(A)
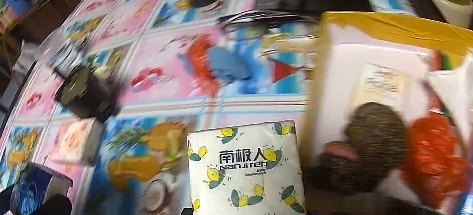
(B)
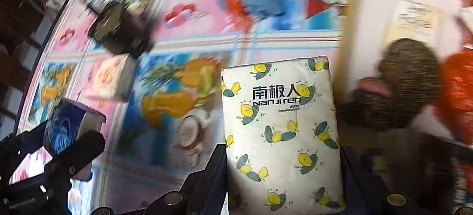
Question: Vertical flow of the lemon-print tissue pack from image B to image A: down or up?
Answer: down

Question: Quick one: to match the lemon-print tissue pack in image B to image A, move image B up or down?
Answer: down

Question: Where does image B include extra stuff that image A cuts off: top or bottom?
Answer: bottom

